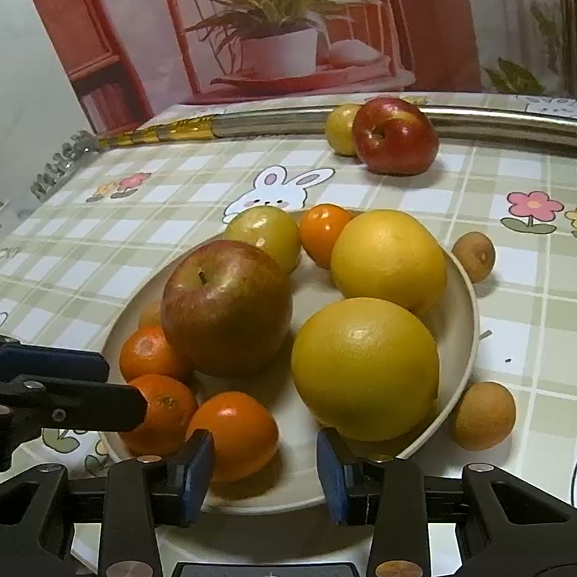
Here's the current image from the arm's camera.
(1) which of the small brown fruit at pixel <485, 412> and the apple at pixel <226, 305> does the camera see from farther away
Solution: apple
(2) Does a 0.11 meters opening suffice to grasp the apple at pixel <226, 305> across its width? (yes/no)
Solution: Yes.
